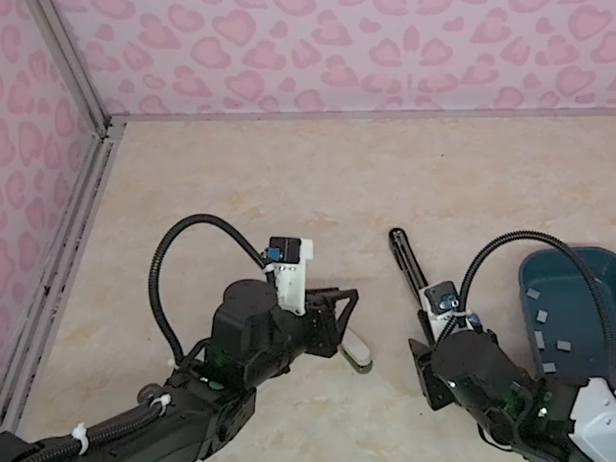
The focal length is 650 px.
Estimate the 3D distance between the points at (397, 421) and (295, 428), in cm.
13.6
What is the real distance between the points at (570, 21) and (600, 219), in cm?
34.1
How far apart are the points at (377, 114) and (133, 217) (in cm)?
47.4
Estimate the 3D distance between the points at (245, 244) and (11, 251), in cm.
49.0
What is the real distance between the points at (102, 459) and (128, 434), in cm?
4.2
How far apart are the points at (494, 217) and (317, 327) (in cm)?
43.3
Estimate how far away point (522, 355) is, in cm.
93.2
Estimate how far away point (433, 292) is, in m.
0.74
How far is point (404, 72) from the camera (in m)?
1.19
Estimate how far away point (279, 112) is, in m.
1.26
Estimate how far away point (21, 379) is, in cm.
94.9
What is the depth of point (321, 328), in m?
0.76
